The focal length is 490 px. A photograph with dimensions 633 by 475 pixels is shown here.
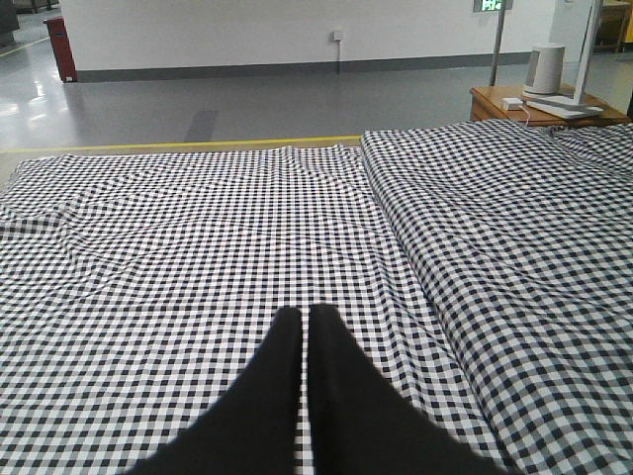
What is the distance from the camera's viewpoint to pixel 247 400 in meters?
0.077

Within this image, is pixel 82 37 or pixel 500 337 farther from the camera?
pixel 82 37

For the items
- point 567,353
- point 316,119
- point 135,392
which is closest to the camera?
point 567,353

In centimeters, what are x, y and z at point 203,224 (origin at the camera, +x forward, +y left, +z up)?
(110.6, 23.3, -1.7)

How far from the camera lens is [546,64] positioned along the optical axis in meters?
1.849

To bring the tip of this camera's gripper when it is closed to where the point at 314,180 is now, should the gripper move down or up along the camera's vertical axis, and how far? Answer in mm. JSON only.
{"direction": "up", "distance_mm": 126}

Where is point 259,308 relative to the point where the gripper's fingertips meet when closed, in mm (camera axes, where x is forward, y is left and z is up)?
(717, 80, -126)

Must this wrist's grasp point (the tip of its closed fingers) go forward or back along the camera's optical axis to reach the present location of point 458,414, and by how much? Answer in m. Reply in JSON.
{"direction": "forward", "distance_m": 0.513}

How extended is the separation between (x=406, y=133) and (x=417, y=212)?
469mm

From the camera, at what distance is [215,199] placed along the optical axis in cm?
121.6

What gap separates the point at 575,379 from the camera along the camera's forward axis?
0.570 metres

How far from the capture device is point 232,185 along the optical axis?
4.224 feet

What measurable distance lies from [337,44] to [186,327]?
426.7 centimetres

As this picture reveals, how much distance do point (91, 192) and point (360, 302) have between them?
81.3 centimetres

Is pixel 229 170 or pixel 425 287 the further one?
pixel 229 170

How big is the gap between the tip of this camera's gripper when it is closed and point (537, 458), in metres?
0.520

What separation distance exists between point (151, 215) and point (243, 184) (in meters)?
0.254

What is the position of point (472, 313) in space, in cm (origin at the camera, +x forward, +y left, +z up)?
(70.8, -23.9, -13.9)

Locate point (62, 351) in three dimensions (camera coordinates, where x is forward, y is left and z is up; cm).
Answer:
(75.9, 37.4, -20.7)

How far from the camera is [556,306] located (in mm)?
690

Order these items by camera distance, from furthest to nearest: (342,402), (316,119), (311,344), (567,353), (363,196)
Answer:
(316,119), (363,196), (567,353), (311,344), (342,402)

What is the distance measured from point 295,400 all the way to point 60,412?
0.707m

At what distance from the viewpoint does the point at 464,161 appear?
1.190 m

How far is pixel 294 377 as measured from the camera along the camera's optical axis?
0.279 feet

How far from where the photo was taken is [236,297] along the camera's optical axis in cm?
86.5

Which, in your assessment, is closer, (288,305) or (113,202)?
(288,305)

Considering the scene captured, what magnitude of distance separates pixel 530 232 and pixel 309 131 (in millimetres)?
2514
